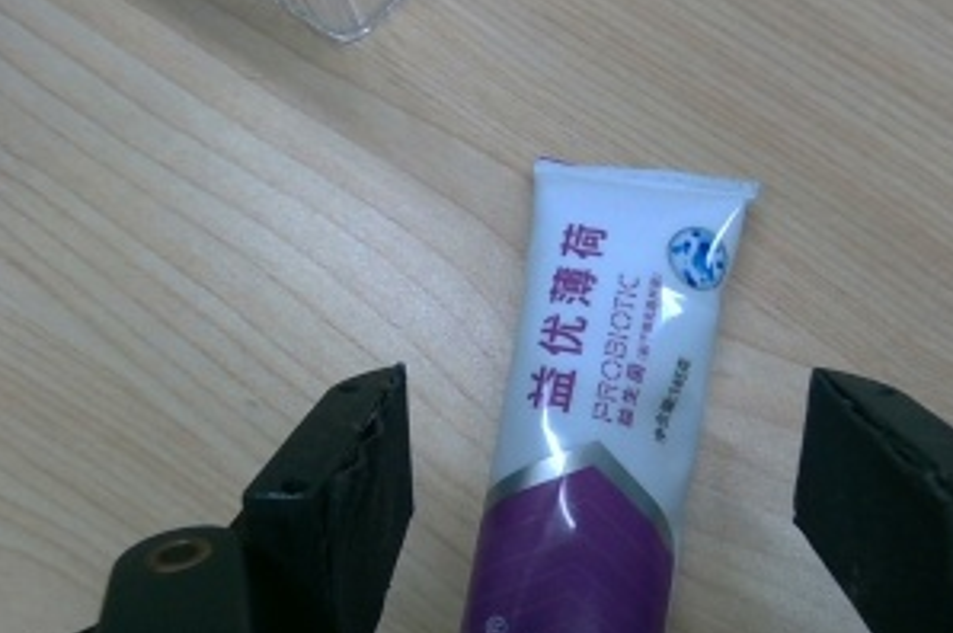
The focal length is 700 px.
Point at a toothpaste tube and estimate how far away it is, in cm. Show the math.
Pixel: (634, 228)
Endpoints: (498, 451), (685, 482)
Apparent span = √((685 − 498)² + (482 − 451)²) = 190 px
True span ≈ 3.5 cm
Distance = focal length × true span ÷ apparent span = 700 × 3.5 ÷ 190 = 12.9 cm
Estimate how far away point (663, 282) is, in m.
0.130
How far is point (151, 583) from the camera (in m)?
0.062
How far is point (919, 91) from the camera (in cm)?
15.5
